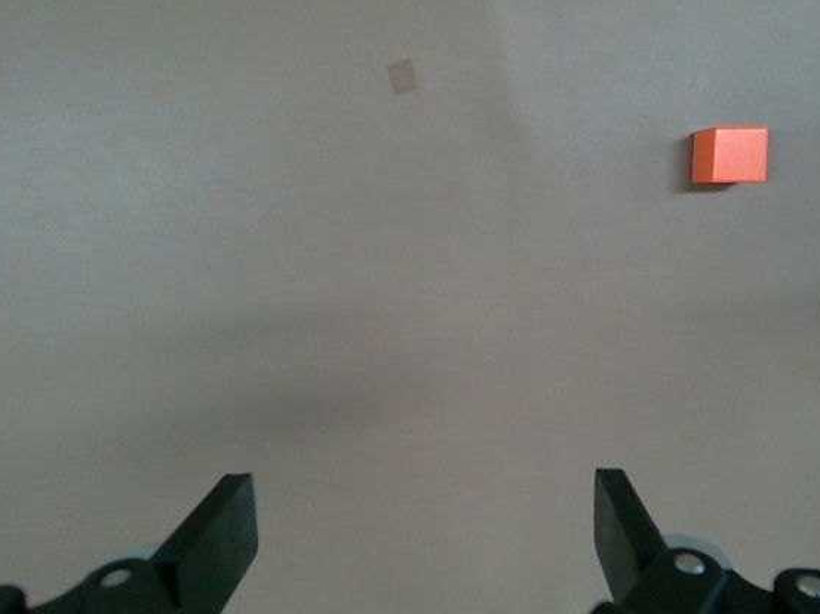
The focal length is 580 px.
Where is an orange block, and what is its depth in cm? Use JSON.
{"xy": [728, 153], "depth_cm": 51.2}
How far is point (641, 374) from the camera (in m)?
0.588
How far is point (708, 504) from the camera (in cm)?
61.1
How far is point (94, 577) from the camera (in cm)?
10.3
